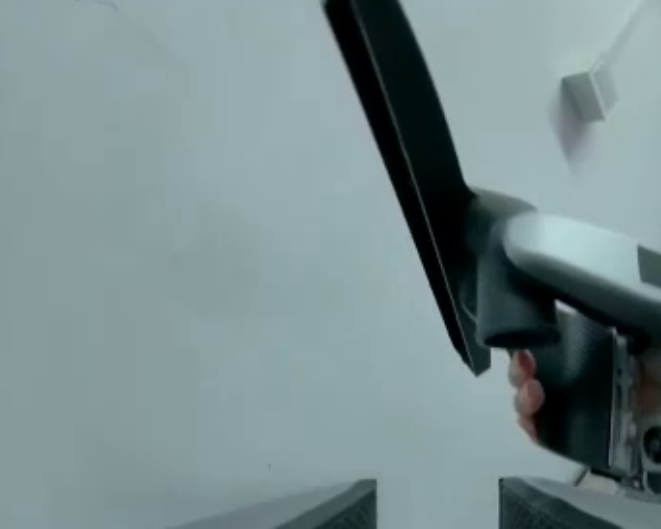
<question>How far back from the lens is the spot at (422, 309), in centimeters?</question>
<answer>31.6 cm</answer>
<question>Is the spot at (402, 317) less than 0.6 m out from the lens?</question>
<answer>yep</answer>
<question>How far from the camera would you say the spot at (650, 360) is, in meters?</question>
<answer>0.078 m</answer>
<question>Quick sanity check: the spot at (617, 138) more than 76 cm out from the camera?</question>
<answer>nope</answer>
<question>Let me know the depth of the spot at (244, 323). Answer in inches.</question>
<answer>10.4 in</answer>
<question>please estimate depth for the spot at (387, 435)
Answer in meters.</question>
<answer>0.323 m</answer>
